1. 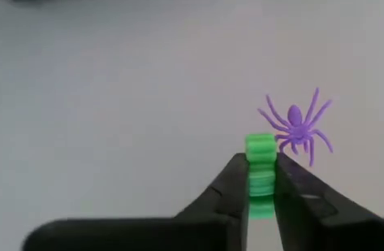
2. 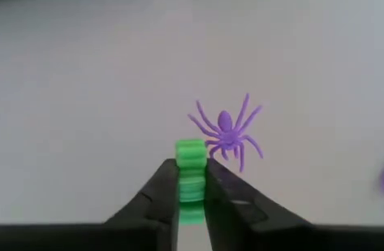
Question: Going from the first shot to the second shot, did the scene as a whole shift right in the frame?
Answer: No

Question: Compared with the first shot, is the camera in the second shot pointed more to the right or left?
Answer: Right

